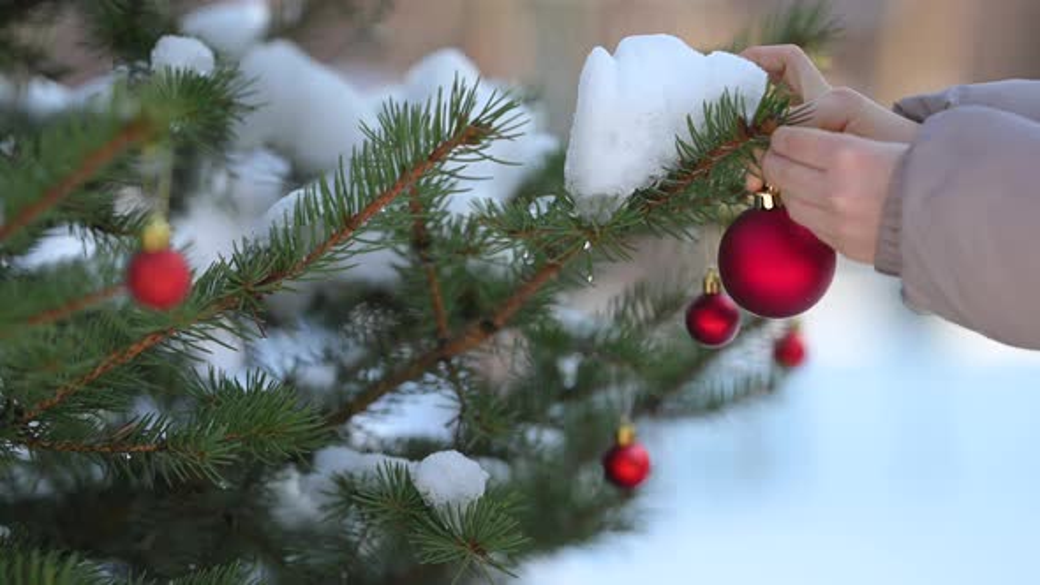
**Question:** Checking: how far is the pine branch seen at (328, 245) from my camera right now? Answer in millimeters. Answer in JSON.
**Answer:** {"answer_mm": 720}

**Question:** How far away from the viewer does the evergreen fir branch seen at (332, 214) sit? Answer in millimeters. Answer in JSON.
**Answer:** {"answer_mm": 721}

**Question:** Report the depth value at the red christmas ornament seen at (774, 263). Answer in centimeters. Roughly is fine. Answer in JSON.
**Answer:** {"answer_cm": 79}

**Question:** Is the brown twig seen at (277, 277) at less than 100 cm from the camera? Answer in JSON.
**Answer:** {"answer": true}

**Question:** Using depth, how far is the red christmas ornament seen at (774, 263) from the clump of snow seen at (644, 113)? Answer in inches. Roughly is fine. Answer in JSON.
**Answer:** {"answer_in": 4}

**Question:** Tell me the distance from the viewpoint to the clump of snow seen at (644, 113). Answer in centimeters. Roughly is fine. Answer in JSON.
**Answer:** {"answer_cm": 77}

